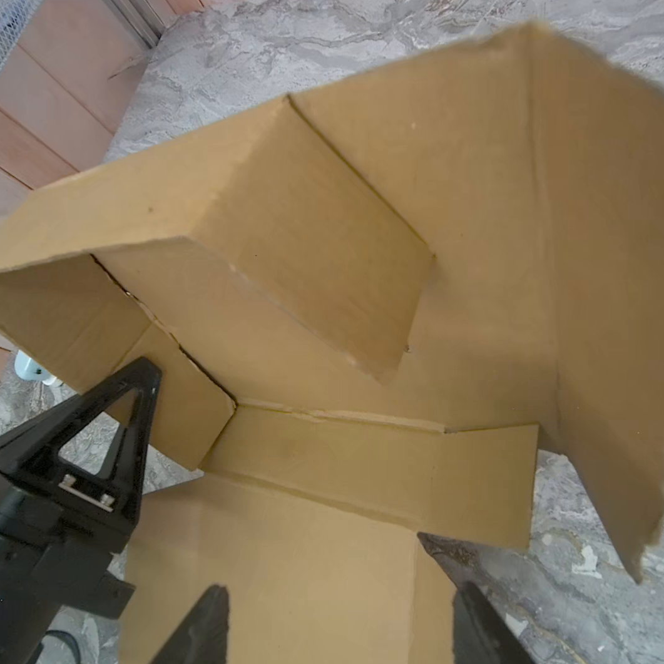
In the picture from the camera on the wrist, what's the up/down difference between the box near (445, 248) and the gripper's direction line (centimetres)? 6.5 cm up
